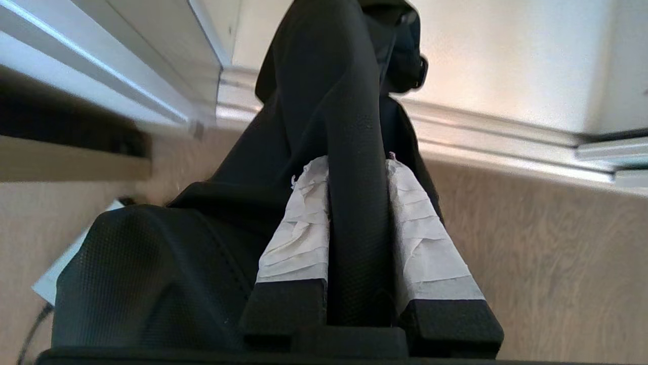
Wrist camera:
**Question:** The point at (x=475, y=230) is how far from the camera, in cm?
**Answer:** 74.0

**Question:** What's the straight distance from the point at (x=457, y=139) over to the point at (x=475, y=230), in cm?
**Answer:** 22.4

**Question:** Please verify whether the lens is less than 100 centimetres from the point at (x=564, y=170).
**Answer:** Yes

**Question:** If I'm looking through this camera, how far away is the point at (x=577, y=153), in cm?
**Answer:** 68.7

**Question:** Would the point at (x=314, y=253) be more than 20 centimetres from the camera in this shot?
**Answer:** No

